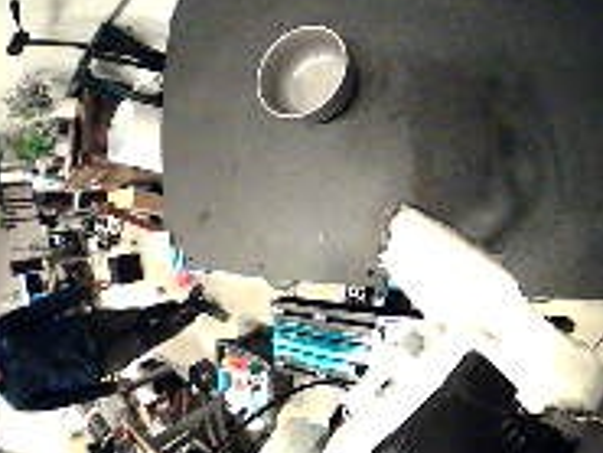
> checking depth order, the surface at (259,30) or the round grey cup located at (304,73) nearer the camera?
The round grey cup located at (304,73).
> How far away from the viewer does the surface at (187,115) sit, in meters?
About 0.559m.
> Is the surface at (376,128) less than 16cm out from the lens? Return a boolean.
False
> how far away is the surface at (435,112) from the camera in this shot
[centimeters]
About 30.6cm.
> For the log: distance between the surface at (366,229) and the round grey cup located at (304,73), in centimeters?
About 28.0cm.
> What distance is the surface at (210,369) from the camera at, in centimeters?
About 200.3cm.
